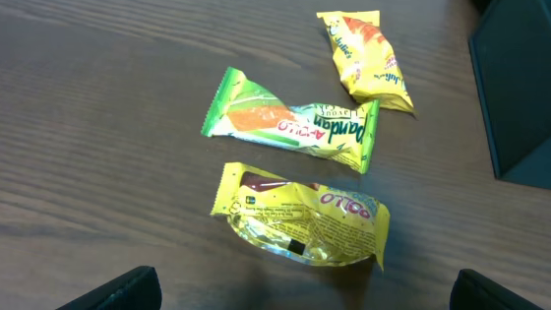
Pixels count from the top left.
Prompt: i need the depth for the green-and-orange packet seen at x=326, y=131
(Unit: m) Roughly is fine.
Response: I'd say 0.22 m.

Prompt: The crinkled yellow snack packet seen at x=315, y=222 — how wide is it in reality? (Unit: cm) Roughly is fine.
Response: I'd say 5 cm.

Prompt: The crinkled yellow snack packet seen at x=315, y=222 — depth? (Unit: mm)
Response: 185 mm or so.

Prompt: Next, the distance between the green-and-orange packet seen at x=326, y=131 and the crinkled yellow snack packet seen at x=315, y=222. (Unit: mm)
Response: The distance is about 70 mm.

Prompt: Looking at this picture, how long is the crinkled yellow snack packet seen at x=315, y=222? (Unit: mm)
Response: Maybe 103 mm.

